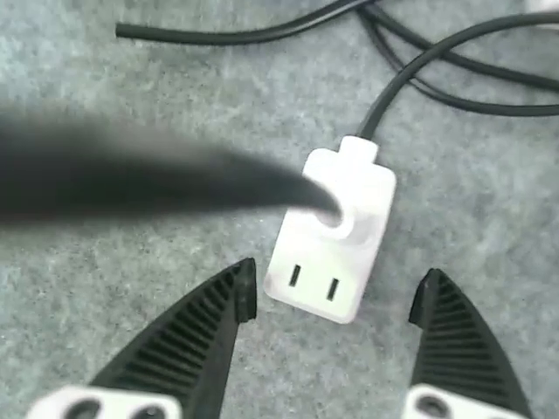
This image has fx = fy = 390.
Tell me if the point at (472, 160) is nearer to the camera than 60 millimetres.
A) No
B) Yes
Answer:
A
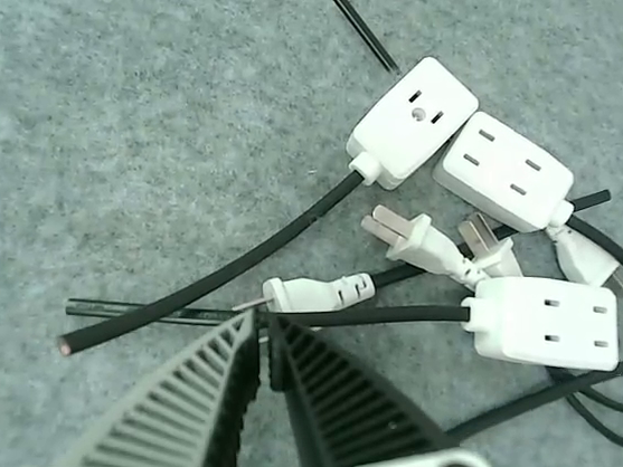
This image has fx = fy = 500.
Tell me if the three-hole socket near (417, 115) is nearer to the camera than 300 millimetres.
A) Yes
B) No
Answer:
A
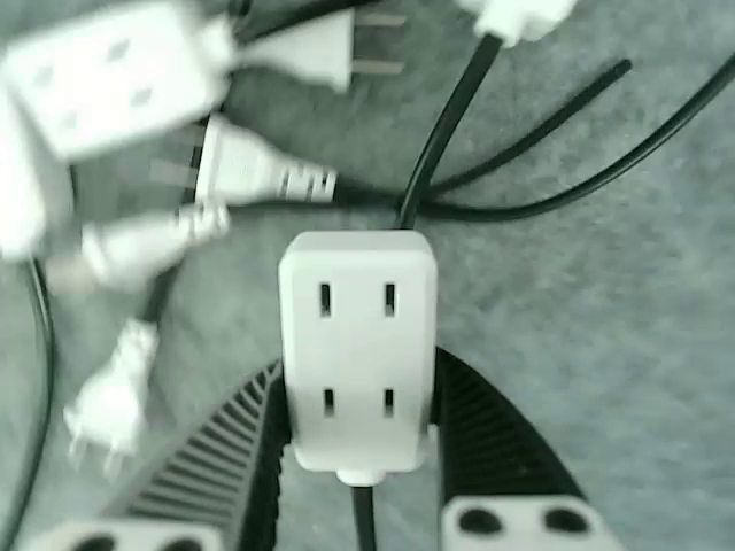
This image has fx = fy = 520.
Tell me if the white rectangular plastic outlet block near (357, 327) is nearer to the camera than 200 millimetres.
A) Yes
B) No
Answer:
A
